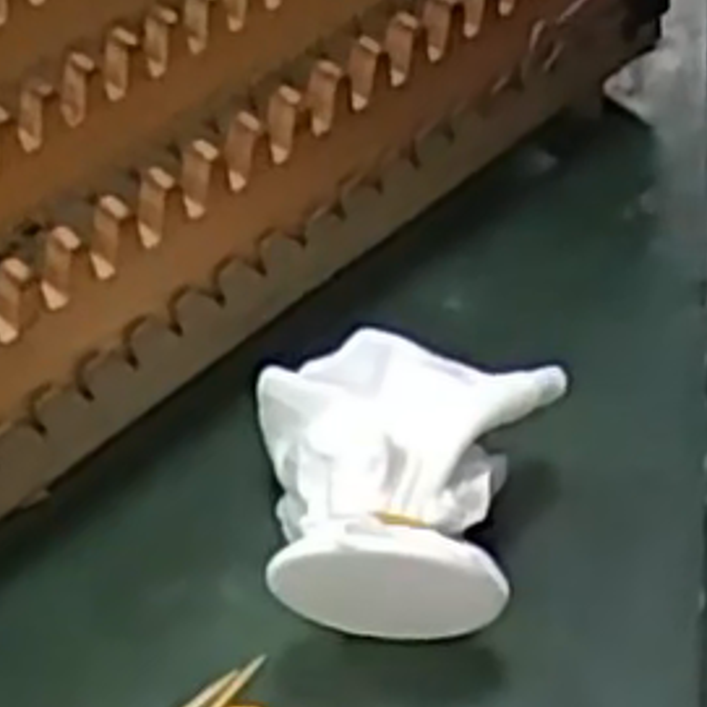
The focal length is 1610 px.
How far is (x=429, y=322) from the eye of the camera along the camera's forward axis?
0.460 meters

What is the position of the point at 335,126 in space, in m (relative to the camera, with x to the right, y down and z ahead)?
(-0.005, -0.060, 0.424)

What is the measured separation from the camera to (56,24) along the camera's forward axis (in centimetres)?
48.4

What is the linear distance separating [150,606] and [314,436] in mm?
62

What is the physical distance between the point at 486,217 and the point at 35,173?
13.6 centimetres

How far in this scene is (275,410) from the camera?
409 mm

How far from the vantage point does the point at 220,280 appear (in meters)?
0.423

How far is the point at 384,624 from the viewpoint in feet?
1.267

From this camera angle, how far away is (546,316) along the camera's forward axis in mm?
462

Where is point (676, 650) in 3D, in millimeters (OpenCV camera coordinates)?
(78, 71, 391)

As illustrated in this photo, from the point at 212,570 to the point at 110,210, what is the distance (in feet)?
0.311

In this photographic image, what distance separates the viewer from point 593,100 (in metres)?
0.509

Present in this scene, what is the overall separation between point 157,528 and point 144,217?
8.2 cm

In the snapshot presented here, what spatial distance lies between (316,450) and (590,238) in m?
0.138

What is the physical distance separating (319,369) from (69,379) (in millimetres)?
62

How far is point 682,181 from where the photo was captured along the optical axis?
499 mm

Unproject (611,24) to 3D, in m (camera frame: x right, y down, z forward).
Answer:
(0.079, -0.101, 0.483)

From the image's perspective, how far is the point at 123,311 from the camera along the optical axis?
40.4cm
